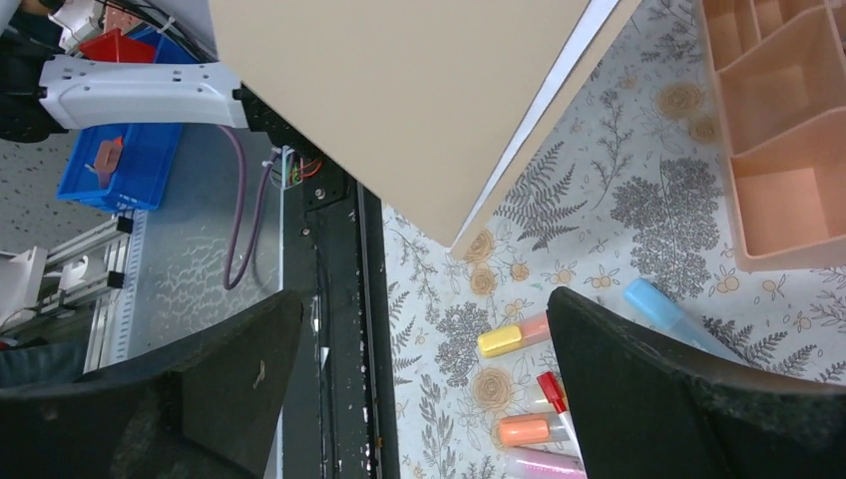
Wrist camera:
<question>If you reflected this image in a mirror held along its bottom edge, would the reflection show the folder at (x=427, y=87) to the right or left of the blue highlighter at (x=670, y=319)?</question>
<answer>left</answer>
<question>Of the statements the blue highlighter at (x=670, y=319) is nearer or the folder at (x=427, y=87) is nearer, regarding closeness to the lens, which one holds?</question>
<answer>the folder is nearer</answer>
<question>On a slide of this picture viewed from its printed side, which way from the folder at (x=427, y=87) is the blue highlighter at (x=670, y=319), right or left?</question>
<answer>right</answer>
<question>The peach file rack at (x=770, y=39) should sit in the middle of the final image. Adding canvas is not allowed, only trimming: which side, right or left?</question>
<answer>left</answer>
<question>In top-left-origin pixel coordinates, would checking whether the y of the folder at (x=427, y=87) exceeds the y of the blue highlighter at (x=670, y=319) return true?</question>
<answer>no</answer>
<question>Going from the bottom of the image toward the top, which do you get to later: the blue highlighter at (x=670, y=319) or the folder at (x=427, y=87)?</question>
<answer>the folder</answer>
